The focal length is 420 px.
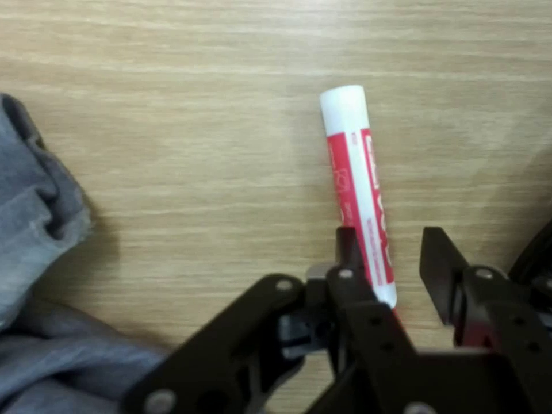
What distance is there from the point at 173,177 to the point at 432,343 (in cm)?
13.6

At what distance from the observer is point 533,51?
169 mm

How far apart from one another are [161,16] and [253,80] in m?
0.048

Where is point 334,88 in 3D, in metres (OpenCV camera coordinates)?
(0.025, -0.051, 0.179)

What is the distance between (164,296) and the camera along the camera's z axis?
0.635 ft

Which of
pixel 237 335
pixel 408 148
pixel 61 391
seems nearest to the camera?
pixel 237 335

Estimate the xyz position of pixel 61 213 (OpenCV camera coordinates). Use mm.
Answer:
(-86, 3, 178)

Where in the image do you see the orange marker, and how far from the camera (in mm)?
[355,172], 168 mm

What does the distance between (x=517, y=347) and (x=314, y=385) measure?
0.394 feet

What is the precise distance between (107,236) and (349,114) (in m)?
0.119

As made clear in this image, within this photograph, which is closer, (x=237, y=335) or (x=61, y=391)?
(x=237, y=335)

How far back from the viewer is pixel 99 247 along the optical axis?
19.6 centimetres

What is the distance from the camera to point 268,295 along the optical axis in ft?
0.376

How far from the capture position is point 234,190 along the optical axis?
0.613ft

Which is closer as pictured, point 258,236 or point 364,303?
point 364,303

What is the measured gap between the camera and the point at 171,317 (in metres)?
0.194

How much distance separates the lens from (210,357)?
0.304 ft

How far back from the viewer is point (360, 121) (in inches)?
6.56
